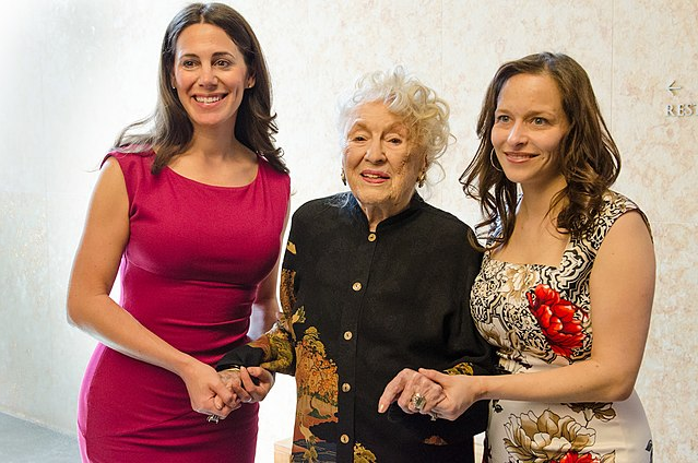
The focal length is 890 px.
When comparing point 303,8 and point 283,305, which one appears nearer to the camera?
point 283,305

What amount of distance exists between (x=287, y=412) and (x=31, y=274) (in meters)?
2.19

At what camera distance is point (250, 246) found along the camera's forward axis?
2178 mm

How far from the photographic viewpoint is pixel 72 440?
17.4ft

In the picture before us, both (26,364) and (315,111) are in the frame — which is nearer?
(315,111)

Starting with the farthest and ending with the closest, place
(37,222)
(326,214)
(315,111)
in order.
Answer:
(37,222), (315,111), (326,214)

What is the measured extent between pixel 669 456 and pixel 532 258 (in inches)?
62.4

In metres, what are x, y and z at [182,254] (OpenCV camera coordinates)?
(-0.40, 0.06, 2.12)

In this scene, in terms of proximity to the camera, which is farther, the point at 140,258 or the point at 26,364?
the point at 26,364

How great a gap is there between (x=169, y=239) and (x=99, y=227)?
165mm

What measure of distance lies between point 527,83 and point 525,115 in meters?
0.07

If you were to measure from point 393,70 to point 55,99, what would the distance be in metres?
3.84

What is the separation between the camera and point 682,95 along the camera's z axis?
2.90 m

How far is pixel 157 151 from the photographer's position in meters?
2.17

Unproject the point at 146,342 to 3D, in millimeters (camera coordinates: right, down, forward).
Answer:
(-474, 260, 2076)

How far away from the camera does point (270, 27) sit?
4.16 metres

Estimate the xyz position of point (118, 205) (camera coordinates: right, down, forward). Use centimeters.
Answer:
(-55, -6, 209)

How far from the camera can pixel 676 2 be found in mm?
2882

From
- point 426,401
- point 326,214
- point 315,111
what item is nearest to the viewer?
point 426,401

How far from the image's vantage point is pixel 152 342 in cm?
208

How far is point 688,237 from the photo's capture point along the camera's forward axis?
9.68 ft

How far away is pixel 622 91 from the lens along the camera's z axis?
9.95 ft

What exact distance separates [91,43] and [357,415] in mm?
3785
